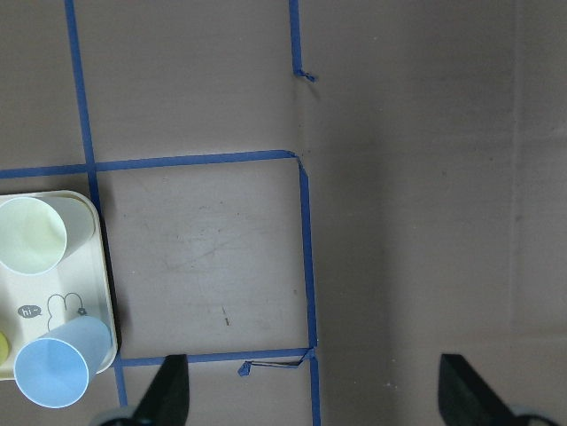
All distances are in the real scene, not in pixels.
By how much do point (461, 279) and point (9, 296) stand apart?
0.540 m

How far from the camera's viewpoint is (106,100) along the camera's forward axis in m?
0.455

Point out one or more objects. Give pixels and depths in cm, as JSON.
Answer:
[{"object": "speech bubble", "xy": [28, 311], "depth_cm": 49.4}]

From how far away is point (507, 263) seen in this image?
0.483 meters

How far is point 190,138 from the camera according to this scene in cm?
46.1

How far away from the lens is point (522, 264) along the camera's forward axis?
19.04 inches

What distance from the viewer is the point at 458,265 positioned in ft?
1.586

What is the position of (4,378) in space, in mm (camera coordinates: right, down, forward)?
(-342, 199, 498)

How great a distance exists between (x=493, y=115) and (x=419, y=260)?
0.596 ft

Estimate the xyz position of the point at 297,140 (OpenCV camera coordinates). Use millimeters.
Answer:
(13, -83, 461)

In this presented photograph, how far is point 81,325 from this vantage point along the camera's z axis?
1.504 feet

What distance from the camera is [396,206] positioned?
473 mm

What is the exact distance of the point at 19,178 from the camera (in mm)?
470

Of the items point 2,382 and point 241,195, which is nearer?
point 241,195

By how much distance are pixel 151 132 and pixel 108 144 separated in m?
0.050

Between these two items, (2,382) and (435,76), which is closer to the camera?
(435,76)

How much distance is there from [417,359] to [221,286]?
256mm
